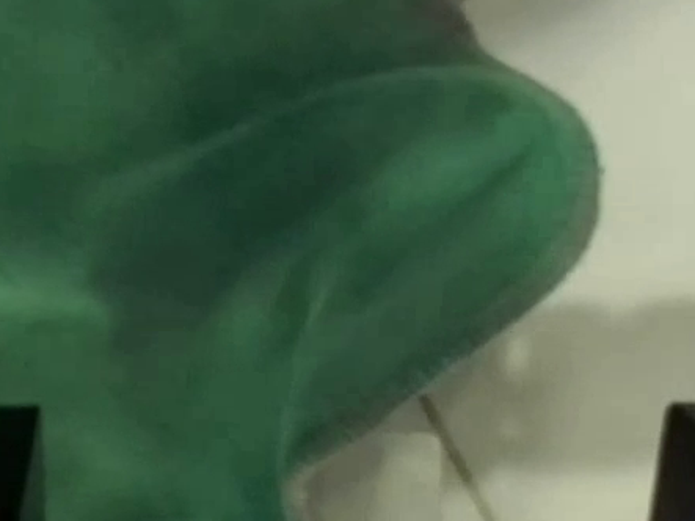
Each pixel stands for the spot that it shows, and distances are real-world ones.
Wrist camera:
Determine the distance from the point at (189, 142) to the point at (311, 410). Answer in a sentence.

It's about 4.7 centimeters.

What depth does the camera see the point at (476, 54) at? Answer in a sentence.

It's about 19.2 centimeters away.

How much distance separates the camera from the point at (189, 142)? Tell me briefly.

18.0 centimeters from the camera.

